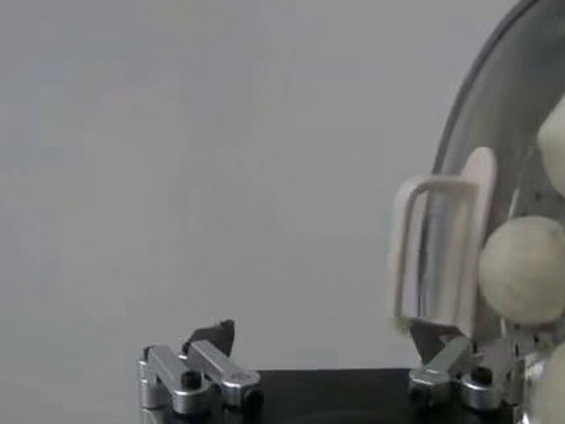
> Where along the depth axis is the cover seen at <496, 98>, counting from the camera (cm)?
31.1 centimetres.
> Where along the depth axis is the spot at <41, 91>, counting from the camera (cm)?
57.3 centimetres.
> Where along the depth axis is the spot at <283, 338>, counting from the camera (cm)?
56.9 centimetres.
